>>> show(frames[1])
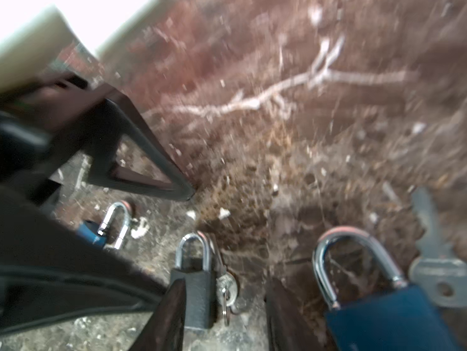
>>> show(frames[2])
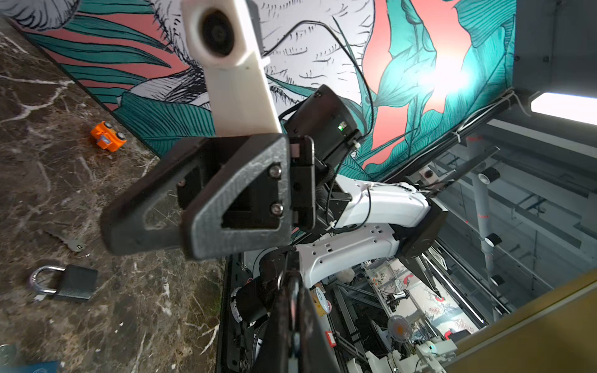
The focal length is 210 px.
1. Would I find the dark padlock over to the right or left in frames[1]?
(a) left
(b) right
(b)
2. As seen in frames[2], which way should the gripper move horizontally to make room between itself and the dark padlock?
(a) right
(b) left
(a)
